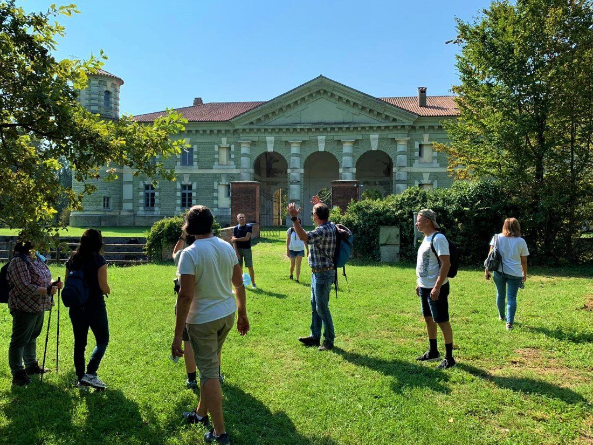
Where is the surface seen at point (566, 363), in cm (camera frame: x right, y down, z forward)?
(358, 188, 562)

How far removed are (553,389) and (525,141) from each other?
43.0ft

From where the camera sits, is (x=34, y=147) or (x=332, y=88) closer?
(x=34, y=147)

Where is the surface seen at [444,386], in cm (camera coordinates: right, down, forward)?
(171, 190, 488)

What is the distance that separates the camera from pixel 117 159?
4965mm

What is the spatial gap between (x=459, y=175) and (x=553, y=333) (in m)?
15.9

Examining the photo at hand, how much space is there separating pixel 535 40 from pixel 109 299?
16378mm

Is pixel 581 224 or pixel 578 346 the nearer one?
pixel 578 346

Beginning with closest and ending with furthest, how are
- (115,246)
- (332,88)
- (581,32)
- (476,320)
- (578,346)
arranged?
(578,346) → (476,320) → (581,32) → (115,246) → (332,88)

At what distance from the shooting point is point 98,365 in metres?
4.92

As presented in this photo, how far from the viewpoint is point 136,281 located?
11.8 metres

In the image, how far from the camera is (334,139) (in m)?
33.8

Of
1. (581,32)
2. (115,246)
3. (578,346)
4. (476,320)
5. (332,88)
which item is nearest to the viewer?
(578,346)

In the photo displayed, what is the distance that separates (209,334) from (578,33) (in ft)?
55.4

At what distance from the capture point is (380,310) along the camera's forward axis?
27.8ft

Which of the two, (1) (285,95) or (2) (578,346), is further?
(1) (285,95)

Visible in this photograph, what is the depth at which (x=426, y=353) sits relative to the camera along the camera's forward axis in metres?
5.76

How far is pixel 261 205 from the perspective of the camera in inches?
1250

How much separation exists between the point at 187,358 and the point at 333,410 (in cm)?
173

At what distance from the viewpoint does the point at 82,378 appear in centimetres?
472

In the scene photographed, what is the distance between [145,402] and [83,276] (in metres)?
1.53

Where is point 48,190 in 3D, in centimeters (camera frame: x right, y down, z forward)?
(-282, -37, 463)

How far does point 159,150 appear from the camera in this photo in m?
5.37
